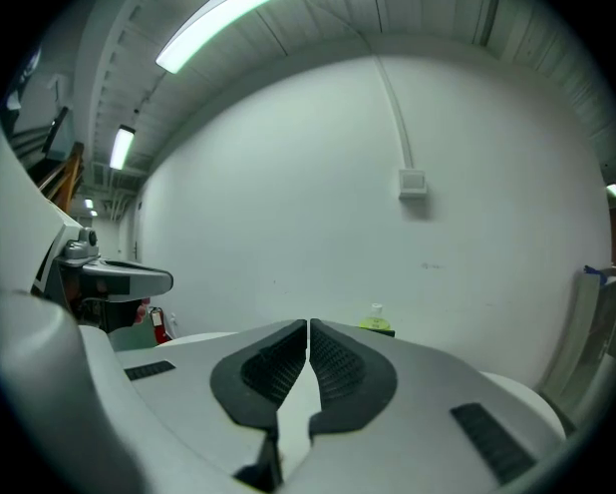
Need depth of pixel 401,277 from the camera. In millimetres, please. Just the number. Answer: 467
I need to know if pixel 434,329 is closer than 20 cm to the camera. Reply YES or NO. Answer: NO
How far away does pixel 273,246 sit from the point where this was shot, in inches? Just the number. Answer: 26.1
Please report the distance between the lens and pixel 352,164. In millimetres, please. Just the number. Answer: 535
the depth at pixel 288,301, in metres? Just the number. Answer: 0.629
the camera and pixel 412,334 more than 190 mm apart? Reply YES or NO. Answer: YES
